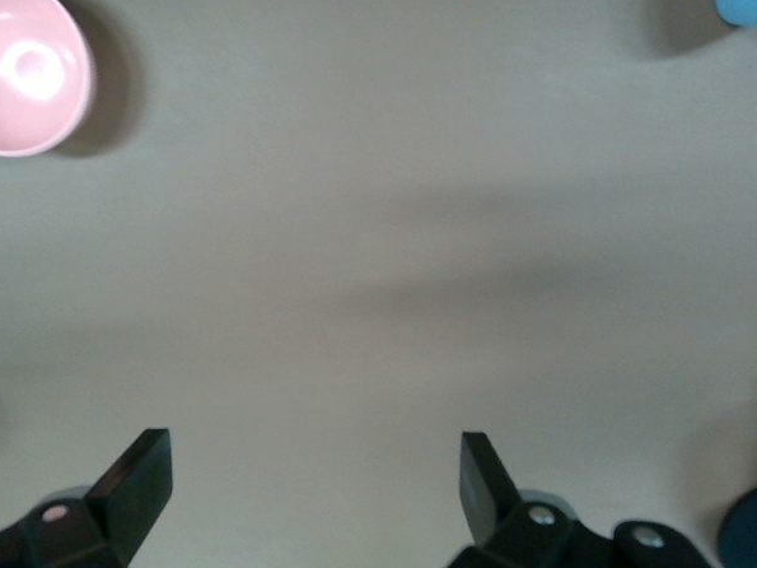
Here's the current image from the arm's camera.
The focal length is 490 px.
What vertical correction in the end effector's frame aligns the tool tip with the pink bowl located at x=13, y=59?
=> 20.0 cm up
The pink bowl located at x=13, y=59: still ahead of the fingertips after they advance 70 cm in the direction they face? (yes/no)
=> no
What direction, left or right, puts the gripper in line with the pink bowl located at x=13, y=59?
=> left
